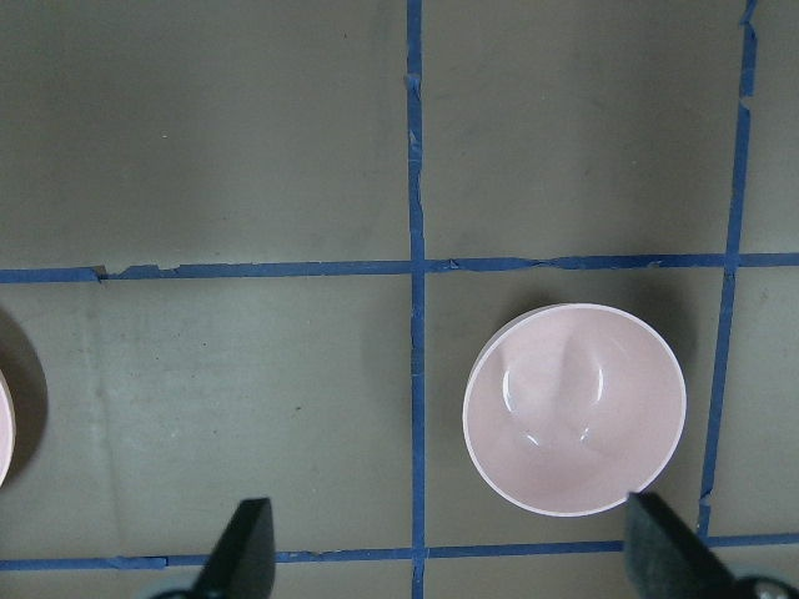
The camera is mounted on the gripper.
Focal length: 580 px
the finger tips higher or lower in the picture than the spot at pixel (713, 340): lower
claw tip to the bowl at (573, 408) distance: 310 millimeters
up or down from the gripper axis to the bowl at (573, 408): down
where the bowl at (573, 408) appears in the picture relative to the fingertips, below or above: above
